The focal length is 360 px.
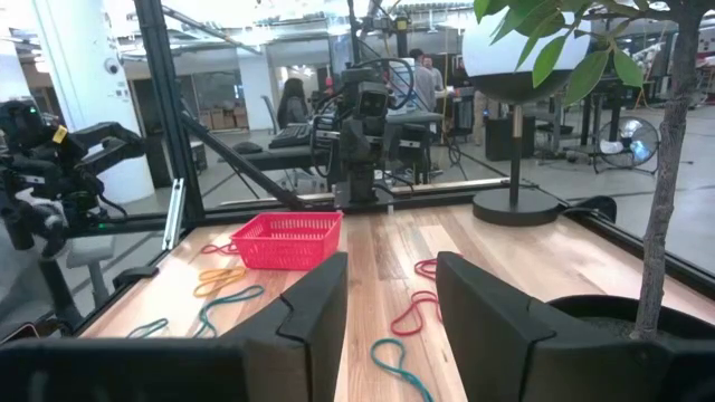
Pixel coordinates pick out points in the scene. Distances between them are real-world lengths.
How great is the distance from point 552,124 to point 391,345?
221.60 inches

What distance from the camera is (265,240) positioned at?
52.8 centimetres

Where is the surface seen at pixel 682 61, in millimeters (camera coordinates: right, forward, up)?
(151, 169, 66)

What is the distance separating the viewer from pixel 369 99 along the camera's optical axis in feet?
1.949

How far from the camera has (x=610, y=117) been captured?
450.0cm

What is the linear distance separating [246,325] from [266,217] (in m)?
0.584

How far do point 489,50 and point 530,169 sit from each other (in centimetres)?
411.2

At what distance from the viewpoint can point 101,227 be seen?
2.496 ft

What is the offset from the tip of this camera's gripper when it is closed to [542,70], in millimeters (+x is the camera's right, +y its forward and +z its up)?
(101, 111, 100)

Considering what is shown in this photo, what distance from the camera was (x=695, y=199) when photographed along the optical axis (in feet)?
9.941

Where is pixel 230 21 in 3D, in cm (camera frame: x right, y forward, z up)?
(-135.1, 377.1, 190.5)

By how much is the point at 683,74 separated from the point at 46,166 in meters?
0.893

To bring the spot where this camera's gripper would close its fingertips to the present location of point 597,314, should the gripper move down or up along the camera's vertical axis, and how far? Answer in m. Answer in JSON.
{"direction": "down", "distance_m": 0.063}

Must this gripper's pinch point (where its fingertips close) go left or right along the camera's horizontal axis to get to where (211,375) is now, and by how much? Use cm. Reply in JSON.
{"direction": "left", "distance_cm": 2.5}

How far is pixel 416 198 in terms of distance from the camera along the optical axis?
31.07 inches

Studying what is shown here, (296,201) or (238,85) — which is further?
(238,85)

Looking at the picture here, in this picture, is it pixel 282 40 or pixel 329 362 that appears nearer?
pixel 329 362

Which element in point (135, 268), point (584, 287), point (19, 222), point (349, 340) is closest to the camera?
point (349, 340)

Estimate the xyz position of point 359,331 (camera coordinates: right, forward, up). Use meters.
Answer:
(-0.001, 0.399, -0.140)

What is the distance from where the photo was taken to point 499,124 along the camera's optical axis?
4.921 metres

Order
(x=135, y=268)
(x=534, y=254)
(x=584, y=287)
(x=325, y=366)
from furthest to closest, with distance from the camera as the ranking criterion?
(x=135, y=268)
(x=534, y=254)
(x=584, y=287)
(x=325, y=366)

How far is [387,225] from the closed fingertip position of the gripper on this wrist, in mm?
587

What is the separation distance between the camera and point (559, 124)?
16.238 feet

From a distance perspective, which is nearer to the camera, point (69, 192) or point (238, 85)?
point (69, 192)

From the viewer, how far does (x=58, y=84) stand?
333.5 cm

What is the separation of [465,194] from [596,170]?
4.058 meters

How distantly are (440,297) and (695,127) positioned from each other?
6.432 m
